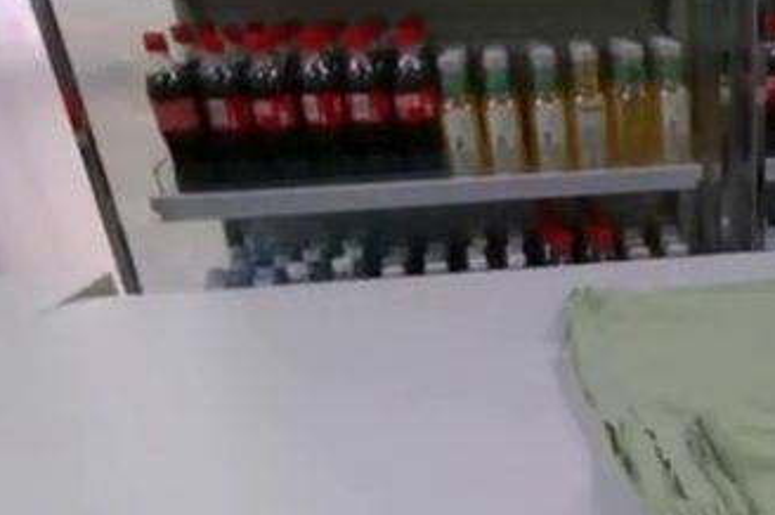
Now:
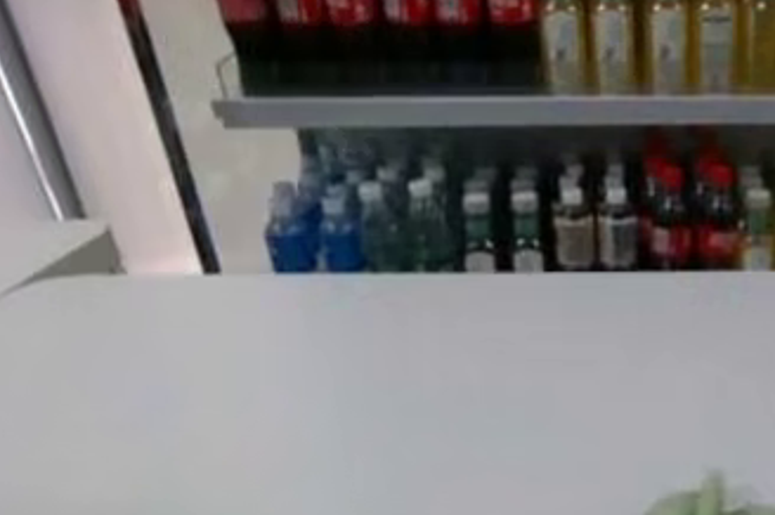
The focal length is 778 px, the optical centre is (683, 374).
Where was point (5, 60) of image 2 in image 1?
out of view
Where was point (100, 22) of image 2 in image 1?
[26, 140]
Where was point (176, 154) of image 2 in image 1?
[118, 245]
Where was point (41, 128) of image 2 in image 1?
out of view
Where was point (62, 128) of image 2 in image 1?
out of view
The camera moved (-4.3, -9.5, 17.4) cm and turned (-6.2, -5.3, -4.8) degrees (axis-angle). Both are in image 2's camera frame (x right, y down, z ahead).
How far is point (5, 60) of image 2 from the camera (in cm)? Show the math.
In image 1: out of view, so can't triangulate
Estimated depth ≈ 153.2 cm
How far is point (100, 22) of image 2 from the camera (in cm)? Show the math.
In image 1: (26, 140)
Lens distortion: too large to triangulate
Estimated depth ≈ 157.6 cm
